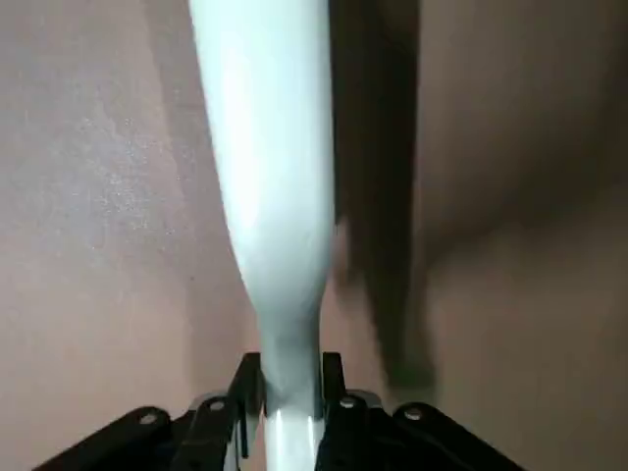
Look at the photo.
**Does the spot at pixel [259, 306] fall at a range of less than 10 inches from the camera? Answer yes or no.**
Yes

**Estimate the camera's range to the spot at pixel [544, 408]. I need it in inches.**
8.8 inches from the camera.

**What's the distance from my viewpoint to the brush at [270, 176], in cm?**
Roughly 10.9 centimeters.

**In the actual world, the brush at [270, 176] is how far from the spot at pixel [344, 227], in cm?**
The distance is about 8.2 centimeters.

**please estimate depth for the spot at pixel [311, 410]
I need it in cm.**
Somewhere near 13.6 centimeters.

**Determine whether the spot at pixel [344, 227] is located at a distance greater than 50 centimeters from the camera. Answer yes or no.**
No

